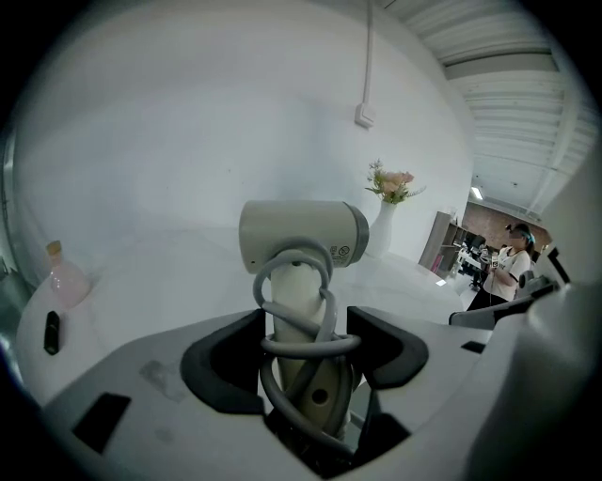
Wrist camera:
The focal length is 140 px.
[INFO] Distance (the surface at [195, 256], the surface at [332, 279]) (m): 0.335
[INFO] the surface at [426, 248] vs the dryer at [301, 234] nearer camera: dryer at [301, 234]
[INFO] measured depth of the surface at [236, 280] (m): 0.254
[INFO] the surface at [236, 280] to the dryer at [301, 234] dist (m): 0.205
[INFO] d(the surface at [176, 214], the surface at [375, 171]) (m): 0.748
